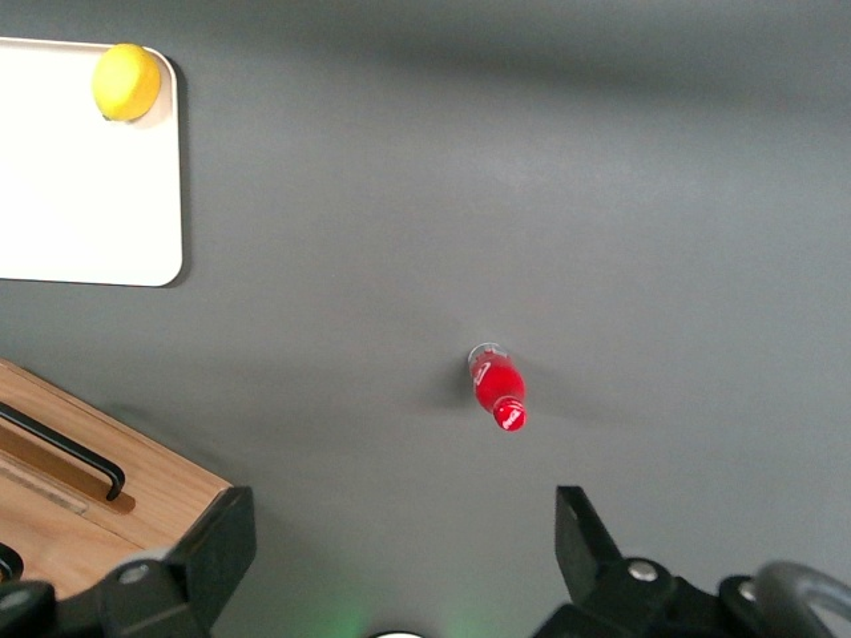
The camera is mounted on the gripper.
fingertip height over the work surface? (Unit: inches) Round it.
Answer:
19in.
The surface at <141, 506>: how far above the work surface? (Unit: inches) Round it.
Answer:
4in.
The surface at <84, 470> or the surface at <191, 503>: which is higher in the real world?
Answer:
The surface at <84, 470>.
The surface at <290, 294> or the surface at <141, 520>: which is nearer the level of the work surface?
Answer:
The surface at <290, 294>.
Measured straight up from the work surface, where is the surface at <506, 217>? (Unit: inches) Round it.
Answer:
0in.
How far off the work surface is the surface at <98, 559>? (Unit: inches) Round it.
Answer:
5in.
